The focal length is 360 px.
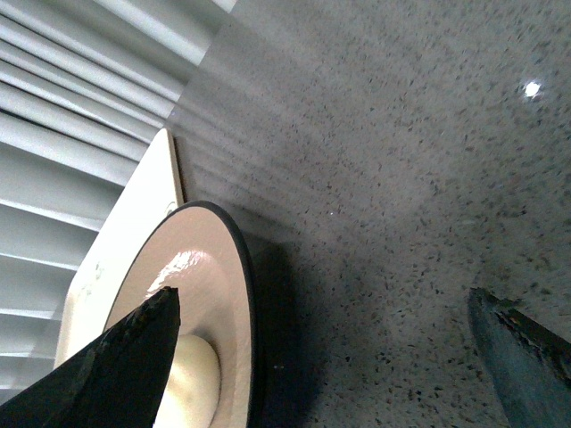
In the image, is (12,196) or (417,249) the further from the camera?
(12,196)

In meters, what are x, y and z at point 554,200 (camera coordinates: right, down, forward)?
(0.096, -0.006, 0.125)

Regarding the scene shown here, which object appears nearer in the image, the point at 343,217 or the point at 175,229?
the point at 343,217

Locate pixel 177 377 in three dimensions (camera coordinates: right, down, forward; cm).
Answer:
(-5.6, 8.2, 18.1)

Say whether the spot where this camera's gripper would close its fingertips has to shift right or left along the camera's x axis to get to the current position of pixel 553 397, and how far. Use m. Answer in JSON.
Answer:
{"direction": "right", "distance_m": 0.046}

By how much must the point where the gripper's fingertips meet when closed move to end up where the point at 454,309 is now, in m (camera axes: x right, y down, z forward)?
(0.058, 0.013, 0.038)

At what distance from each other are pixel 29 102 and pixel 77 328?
0.337 meters

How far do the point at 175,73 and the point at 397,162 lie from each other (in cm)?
47.7

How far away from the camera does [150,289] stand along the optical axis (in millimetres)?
286

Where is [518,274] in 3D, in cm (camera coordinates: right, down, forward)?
(8.3, 2.0, 12.6)

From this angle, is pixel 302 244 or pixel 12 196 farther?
pixel 12 196

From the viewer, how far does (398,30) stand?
0.219 metres

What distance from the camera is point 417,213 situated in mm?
166

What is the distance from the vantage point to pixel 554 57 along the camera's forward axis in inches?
5.60

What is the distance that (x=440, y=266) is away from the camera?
14.9 cm

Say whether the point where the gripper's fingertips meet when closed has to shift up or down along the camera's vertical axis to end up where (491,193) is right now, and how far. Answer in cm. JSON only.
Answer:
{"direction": "up", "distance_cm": 3.2}

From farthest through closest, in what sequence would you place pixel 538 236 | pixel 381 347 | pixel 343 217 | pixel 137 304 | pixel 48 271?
1. pixel 48 271
2. pixel 137 304
3. pixel 343 217
4. pixel 381 347
5. pixel 538 236

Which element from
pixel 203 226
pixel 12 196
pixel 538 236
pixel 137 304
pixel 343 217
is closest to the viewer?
pixel 538 236

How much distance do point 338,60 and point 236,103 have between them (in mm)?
148

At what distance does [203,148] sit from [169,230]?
166 mm

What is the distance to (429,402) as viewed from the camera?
0.437 ft

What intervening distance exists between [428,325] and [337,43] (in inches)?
8.51

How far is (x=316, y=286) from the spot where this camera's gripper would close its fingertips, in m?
0.100

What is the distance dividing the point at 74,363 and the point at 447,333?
126 mm

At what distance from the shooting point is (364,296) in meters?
0.172

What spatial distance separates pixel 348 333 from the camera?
172 millimetres

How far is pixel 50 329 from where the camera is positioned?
0.718m
